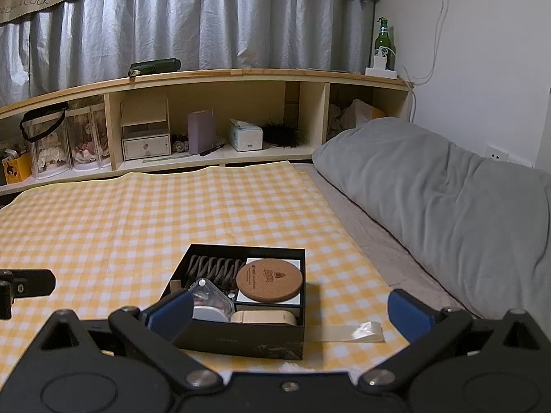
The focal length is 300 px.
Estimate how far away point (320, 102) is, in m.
0.975
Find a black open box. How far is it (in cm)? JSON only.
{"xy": [242, 343], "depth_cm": 35.9}
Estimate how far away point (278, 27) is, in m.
1.073
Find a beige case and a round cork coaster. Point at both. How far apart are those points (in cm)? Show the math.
Beige case: at (264, 317), depth ≈ 38.6 cm
Round cork coaster: at (269, 280), depth ≈ 43.5 cm
Offset across the image ≈ 4.1 cm
Depth offset = 43.5 − 38.6 = 4.9 cm
Total distance = √(offset across the image² + depth offset²) = √(4.1² + 4.9²) = 6.4 cm
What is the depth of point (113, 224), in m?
0.630
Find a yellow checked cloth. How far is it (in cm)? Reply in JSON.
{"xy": [123, 219], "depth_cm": 65.1}
